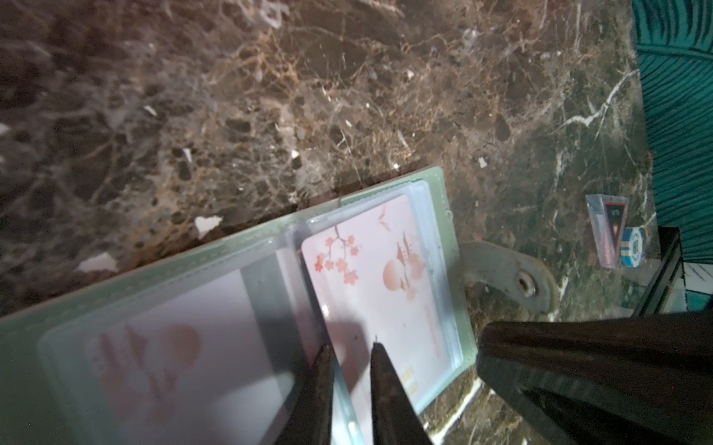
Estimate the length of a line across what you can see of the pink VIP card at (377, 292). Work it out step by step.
Physical span ≈ 8.6 cm
Edges: (352, 218), (414, 402)
Span in pixels = √((414 - 352)² + (402 - 218)²) = 194 px
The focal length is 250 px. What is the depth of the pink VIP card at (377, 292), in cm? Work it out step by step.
Distance from the camera = focal length · physical span / span in pixels = 250 · 8.6 / 194 = 11.1 cm
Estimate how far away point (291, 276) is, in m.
0.089
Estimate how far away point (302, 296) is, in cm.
9.1
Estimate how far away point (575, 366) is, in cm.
8.1
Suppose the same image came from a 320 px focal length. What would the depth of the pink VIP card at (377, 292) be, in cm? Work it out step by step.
Distance from the camera = focal length · physical span / span in pixels = 320 · 8.6 / 194 = 14.2 cm
